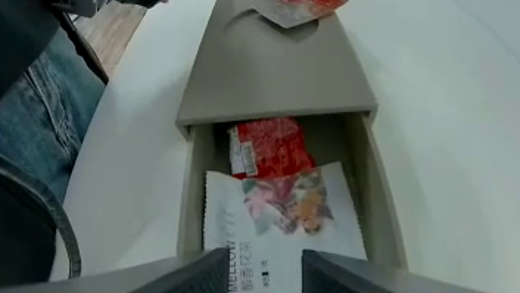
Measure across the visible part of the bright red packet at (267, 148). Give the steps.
Physical span ≈ 5.3 cm
Edge pixels: (231, 154), (303, 144)
Span in the image = √((303 - 231)² + (154 - 144)²) = 73 px
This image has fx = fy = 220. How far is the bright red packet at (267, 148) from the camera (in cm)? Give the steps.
Distance = focal length × physical span / span in the image = 220 × 5.3 / 73 = 16.0 cm
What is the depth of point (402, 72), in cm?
21.1
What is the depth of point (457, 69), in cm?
20.4
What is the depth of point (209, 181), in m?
0.137
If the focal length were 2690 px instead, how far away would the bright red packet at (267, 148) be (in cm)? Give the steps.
Distance = focal length × physical span / span in the image = 2690 × 5.3 / 73 = 195.3 cm
